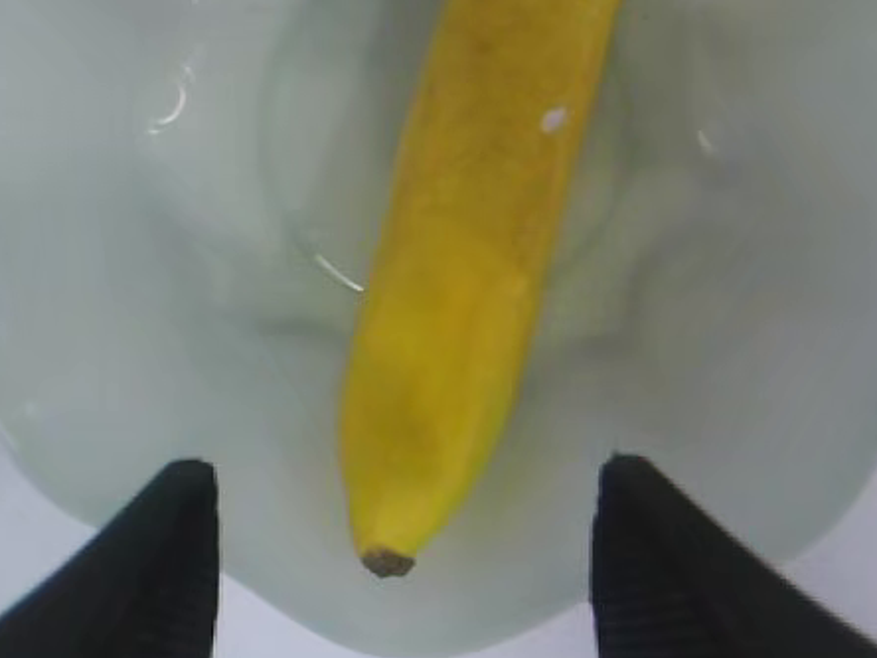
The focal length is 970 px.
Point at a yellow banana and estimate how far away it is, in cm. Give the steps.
Location: (496, 121)
Endpoints: (396, 171), (562, 215)
Span in pixels = √((562 - 396)² + (215 - 171)²) = 172 px
Actual span ≈ 3.4 cm
Distance from the camera = focal length · actual span / span in pixels = 970 · 3.4 / 172 = 19.2 cm
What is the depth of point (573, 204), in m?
0.225
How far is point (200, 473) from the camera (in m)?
0.112
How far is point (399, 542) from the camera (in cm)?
16.9
